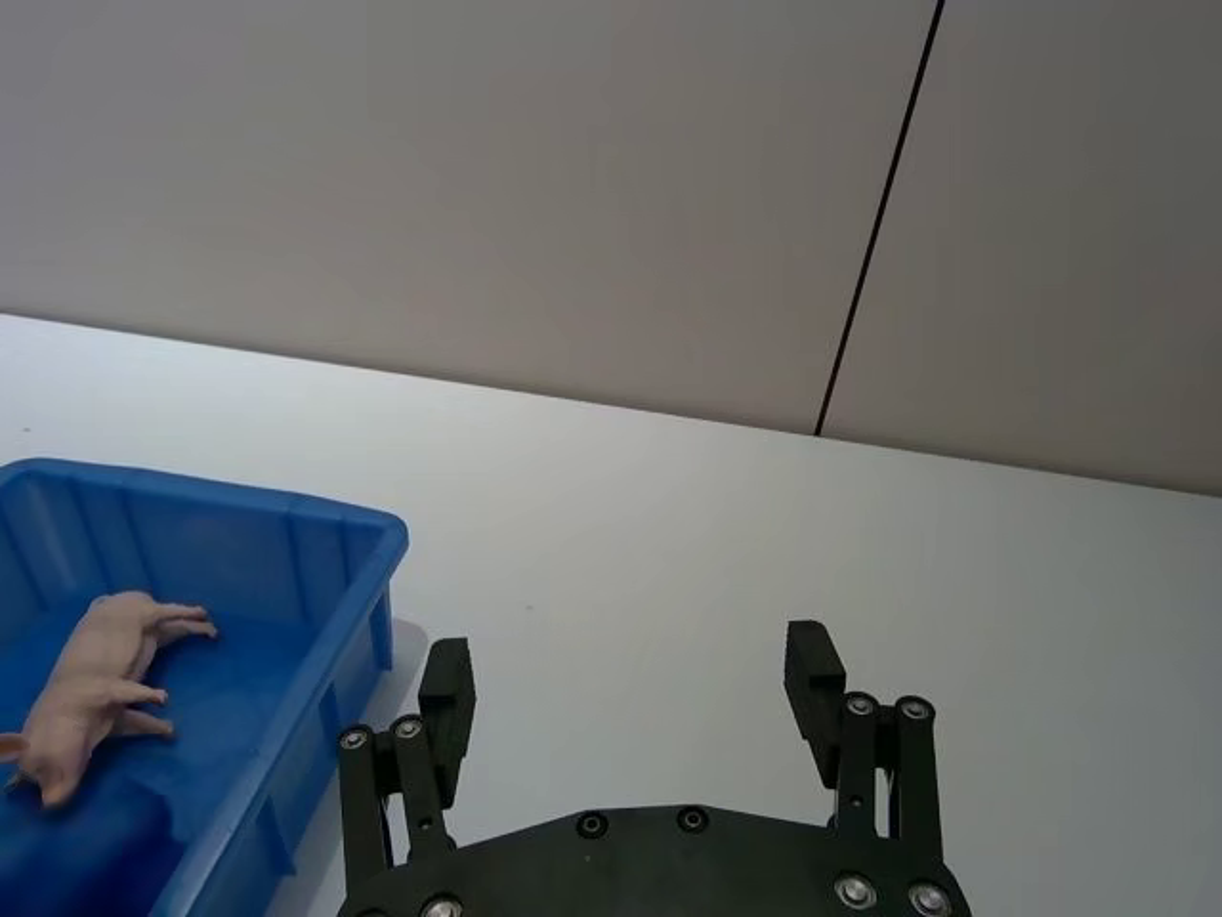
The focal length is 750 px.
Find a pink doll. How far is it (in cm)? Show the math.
Location: (98, 700)
Opposite edges: (42, 798), (175, 604)
Size in pixels = √((175 − 42)² + (798 − 604)²) = 235 px
True size ≈ 8.5 cm
Distance = focal length × true size ÷ size in pixels = 750 × 8.5 ÷ 235 = 27.1 cm
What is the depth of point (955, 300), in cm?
49.0
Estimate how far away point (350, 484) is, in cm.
45.4
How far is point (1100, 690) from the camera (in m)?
0.376
